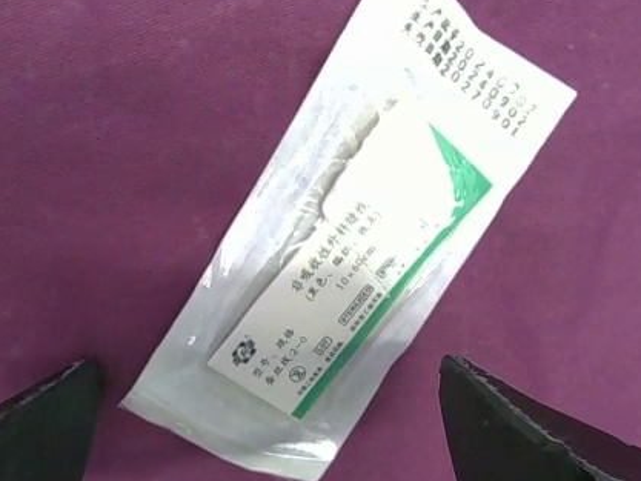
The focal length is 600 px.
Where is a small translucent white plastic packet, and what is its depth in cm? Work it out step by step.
Location: (421, 123)
Opposite edges: (223, 459), (478, 29)
Apparent size = √((478 − 223)² + (459 − 29)²) = 500 px
True size ≈ 12.5 cm
Depth = focal length × true size ÷ apparent size = 600 × 12.5 ÷ 500 = 15.0 cm
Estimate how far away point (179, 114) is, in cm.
13.4
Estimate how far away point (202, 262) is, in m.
0.144
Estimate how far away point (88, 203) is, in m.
0.135
